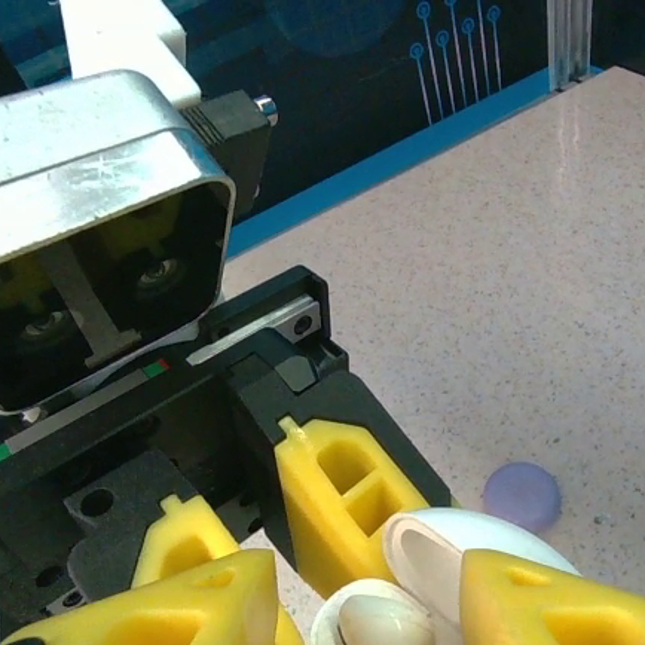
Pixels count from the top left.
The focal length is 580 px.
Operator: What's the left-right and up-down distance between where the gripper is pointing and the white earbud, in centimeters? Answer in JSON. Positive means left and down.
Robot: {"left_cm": -0.3, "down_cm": 1.2}
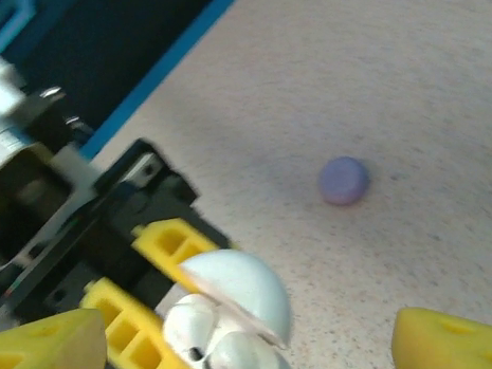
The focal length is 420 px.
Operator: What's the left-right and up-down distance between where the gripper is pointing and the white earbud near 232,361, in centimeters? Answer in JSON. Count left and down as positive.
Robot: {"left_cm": 0.4, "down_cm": 3.1}
